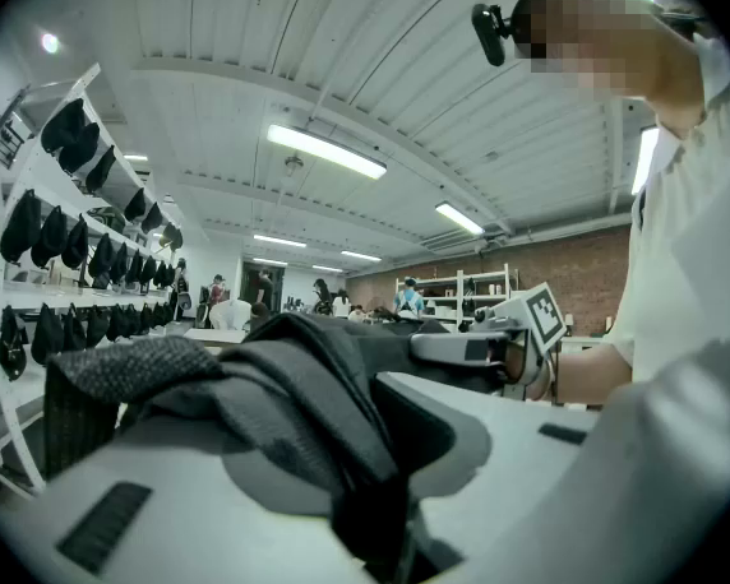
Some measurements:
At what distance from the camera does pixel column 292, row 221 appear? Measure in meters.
around 3.85 meters
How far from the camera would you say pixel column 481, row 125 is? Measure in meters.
around 1.33 meters
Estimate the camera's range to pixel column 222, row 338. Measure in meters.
around 1.82 meters
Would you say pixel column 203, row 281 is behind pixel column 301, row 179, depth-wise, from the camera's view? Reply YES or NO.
YES
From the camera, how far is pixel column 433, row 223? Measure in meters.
around 3.73 meters
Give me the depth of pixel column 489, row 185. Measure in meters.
around 2.24 meters
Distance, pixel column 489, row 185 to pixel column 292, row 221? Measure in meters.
around 3.72 meters
